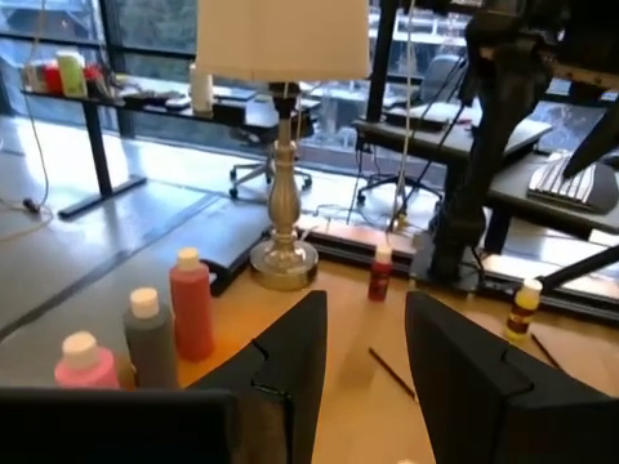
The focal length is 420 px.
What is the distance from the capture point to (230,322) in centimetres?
66.4

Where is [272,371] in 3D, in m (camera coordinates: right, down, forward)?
(-0.006, 0.021, 0.064)

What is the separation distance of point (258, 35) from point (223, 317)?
417 mm

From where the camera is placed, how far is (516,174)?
46.03 inches

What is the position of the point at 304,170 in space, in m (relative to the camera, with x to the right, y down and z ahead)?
(-0.036, -0.518, 3.554)

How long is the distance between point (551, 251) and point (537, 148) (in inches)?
50.90

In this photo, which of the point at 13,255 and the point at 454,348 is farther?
the point at 13,255

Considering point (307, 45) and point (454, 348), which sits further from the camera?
point (307, 45)

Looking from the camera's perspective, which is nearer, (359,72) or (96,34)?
(359,72)

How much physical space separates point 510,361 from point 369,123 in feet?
4.306

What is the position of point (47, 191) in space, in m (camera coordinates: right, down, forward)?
(-1.861, -0.288, 3.018)

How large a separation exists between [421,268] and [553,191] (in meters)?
0.496

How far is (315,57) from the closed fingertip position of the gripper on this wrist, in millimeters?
483

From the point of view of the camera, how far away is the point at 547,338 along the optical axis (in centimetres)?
66.5

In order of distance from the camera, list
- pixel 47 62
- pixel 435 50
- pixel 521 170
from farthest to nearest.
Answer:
pixel 435 50, pixel 47 62, pixel 521 170

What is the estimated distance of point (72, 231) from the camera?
8.411 feet

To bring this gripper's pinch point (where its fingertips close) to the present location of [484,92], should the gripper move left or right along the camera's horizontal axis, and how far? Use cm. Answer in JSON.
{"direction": "right", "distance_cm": 22.3}

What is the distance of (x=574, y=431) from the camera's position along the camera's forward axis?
43 mm

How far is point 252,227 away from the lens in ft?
8.985

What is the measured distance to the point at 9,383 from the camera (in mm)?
1554

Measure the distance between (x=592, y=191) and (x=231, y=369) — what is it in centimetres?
124.2

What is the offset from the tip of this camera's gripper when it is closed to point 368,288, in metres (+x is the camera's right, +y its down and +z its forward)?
(0.094, 0.084, 0.660)

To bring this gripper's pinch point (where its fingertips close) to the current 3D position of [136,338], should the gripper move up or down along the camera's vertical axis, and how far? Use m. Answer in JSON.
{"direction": "down", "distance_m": 0.094}

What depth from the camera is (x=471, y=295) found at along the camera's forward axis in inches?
29.89

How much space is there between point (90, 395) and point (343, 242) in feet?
2.803

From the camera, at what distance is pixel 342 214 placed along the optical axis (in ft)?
9.707

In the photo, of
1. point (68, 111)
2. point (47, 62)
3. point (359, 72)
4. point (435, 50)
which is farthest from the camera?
point (68, 111)
